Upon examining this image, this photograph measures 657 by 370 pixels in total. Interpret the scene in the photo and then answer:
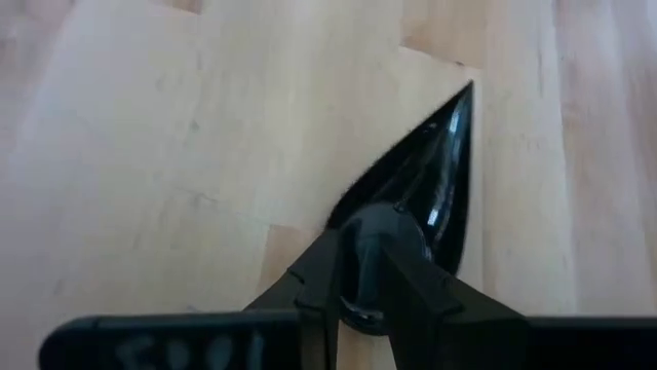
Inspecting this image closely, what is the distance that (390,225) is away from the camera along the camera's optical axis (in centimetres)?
11.6

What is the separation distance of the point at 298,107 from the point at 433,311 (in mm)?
96

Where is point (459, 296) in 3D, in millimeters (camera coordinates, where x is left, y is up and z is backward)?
(-25, -21, -65)

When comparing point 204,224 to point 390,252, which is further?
point 204,224

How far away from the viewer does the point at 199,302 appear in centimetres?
10.8

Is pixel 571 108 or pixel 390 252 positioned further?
pixel 571 108

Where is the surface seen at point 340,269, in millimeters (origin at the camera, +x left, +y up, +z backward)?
(-2, -22, -90)

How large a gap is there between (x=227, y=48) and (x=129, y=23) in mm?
37

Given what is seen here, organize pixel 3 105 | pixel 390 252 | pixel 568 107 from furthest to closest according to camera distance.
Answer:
pixel 568 107
pixel 3 105
pixel 390 252

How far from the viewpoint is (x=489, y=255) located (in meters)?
0.137

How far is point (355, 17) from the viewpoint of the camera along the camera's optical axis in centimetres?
15.2

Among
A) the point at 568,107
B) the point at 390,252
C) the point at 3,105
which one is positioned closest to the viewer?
the point at 390,252

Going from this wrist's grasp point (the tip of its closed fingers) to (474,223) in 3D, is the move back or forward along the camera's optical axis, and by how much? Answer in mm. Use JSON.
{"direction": "forward", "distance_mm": 29}

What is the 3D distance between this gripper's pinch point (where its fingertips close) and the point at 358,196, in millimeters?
21

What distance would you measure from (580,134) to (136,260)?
0.205 m

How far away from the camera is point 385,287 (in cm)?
9.1

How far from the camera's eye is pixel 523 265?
139 millimetres

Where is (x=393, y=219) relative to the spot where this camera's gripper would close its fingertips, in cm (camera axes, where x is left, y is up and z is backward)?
(-1.2, 0.8, -0.7)

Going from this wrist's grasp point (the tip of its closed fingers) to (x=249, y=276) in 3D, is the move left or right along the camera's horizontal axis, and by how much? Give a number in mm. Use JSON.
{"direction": "left", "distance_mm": 38}

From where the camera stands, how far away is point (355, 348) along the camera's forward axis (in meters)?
0.115

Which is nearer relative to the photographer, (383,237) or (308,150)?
(383,237)

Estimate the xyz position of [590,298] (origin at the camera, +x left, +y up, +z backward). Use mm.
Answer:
(-113, -48, -143)

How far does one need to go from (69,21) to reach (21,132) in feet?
0.148

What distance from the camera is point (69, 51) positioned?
11.8 cm

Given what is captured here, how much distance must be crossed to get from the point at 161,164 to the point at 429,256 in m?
0.100

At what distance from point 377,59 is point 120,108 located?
0.344 feet

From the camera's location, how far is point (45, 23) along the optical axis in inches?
4.67
